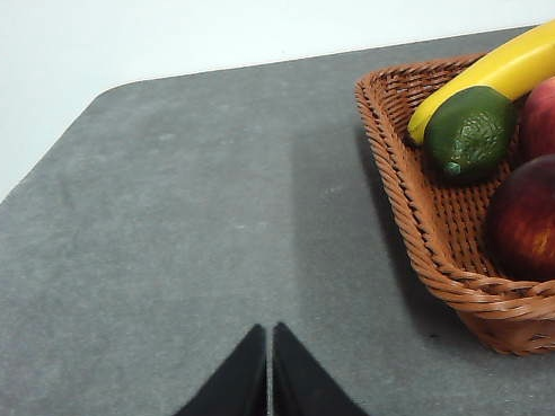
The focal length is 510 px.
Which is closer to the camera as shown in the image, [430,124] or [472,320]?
[472,320]

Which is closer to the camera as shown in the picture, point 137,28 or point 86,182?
point 86,182

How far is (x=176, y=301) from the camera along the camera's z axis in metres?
0.314

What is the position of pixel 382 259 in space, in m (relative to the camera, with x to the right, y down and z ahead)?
(0.066, 0.033, 0.321)

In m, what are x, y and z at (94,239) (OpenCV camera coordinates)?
(-0.138, 0.024, 0.385)

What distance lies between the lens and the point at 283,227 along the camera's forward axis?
1.202 feet

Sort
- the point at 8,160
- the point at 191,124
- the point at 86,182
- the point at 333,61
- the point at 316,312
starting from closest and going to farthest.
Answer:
the point at 316,312
the point at 86,182
the point at 191,124
the point at 333,61
the point at 8,160

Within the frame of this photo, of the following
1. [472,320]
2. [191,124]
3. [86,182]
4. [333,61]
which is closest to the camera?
[472,320]

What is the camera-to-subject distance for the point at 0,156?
0.771 meters

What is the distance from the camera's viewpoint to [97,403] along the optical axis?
258 mm

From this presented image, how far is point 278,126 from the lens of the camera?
1.692 feet

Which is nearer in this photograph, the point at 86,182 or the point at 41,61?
the point at 86,182

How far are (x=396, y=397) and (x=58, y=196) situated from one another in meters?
0.344

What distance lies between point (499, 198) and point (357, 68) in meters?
0.400

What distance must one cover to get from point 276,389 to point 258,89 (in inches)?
21.71

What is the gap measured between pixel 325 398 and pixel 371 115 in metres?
0.300

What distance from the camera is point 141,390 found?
0.856 feet

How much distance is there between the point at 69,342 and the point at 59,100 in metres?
0.524

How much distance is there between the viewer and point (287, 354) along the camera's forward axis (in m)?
0.104

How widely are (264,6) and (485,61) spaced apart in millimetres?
351

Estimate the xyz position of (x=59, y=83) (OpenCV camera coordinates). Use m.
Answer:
(-0.304, -0.173, 0.716)

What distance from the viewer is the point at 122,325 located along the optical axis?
30.3 cm

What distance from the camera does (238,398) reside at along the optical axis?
0.087 metres
